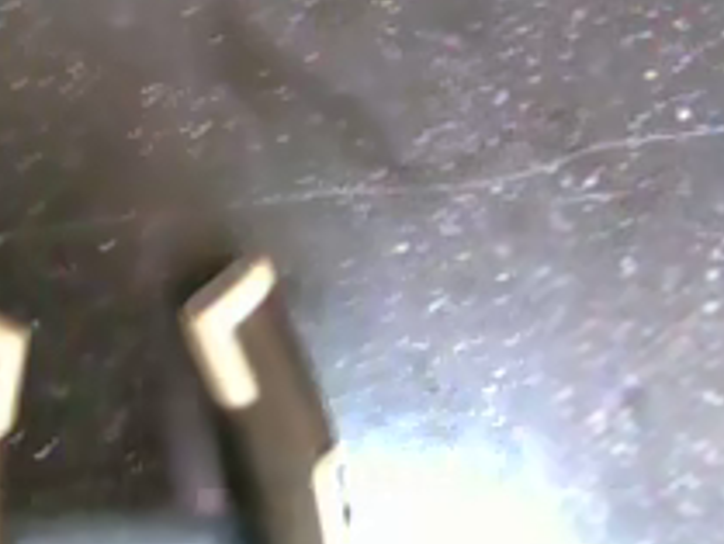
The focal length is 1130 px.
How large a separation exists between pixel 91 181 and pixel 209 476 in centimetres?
4.4

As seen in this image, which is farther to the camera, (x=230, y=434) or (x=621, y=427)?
(x=621, y=427)

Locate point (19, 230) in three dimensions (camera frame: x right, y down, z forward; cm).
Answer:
(-4.6, -0.6, 14.7)

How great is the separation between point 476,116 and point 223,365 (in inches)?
2.17

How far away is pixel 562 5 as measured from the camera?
6.81 inches

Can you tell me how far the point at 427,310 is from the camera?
168 mm

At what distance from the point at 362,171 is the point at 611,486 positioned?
58 millimetres

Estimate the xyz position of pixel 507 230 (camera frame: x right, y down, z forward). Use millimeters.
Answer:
(20, -6, 172)

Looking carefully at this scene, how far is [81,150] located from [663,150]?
0.085 metres

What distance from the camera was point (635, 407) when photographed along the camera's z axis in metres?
0.178

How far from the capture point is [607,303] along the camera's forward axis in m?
0.177

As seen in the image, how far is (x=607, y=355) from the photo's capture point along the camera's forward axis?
176 millimetres

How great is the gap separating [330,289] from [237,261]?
20mm

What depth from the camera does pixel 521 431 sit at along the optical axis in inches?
6.78

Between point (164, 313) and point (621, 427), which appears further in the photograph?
point (621, 427)

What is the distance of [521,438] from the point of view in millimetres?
172

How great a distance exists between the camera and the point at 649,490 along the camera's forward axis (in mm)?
178

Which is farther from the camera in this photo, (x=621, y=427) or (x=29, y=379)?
(x=621, y=427)

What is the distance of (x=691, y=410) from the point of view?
0.181 metres

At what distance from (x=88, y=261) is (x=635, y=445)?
0.083 metres

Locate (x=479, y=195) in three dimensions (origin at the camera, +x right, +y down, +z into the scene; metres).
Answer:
(0.016, -0.011, 0.170)
